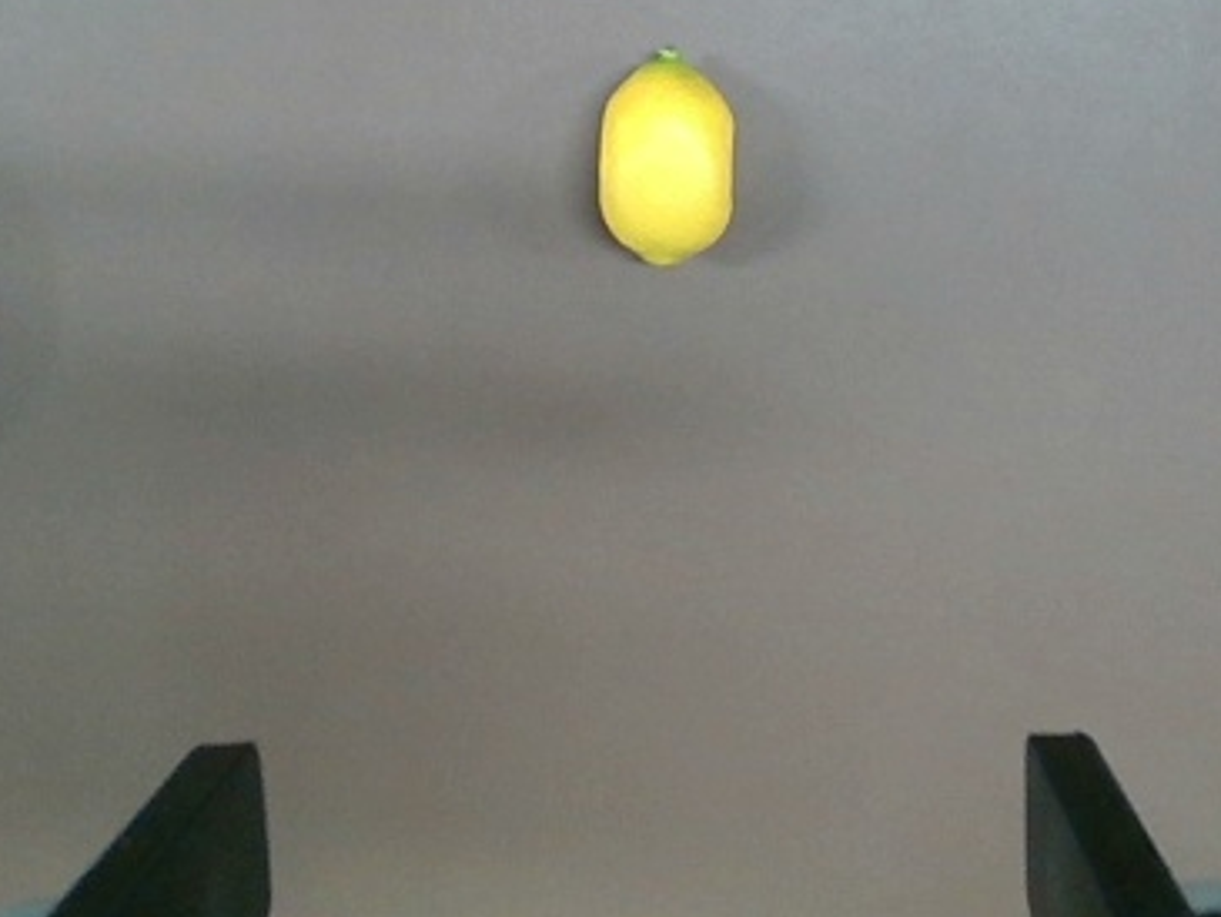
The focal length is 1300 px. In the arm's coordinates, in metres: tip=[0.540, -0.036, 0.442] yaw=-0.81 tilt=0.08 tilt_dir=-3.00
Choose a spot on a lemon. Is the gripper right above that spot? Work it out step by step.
Lemon: at (670, 118)
Spot straight below the gripper: (744, 242)
Error right in the picture ≈ -0.027 m
Error up in the picture ≈ 0.060 m
Picture right, in the arm's axes = (cos(yaw), sin(yaw)) = (cos(-0.81), sin(-0.81)) = (0.689, -0.724)
Picture up, in the arm's axes = (-sin(yaw), cos(yaw)) = (0.724, 0.689)
Move = error right × picture right + error up × picture up = -0.027 × (0.689, -0.724) + 0.060 × (0.724, 0.689) = (0.025, 0.061) m
Target = tip + move = (0.540, -0.036) + (0.025, 0.061) = (0.565, 0.025) m
Length of the move = √(0.025² + 0.061²) = 0.066 m
Lined up (within 0.02 m)? 0.066 ≥ 0.02, so no
